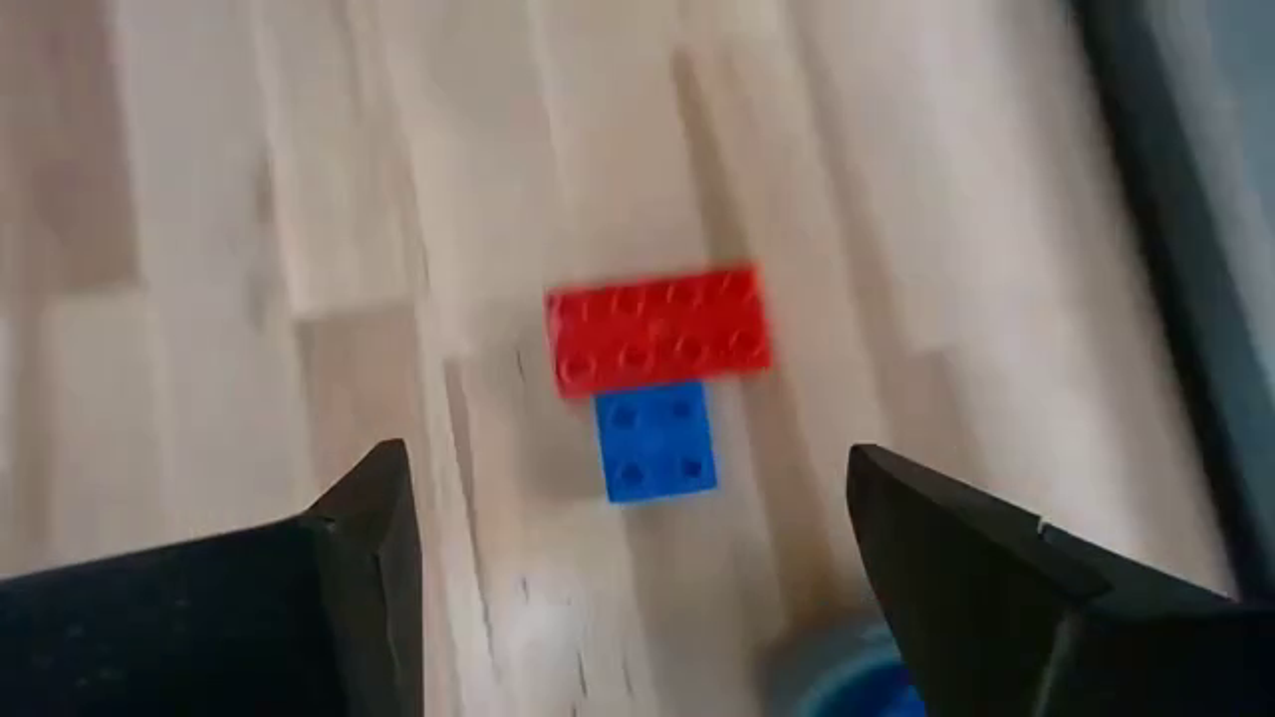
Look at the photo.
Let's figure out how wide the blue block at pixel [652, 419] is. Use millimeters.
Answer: around 31 millimetres
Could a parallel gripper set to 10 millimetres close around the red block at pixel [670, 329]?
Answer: no
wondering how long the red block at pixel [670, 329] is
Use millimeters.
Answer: around 63 millimetres
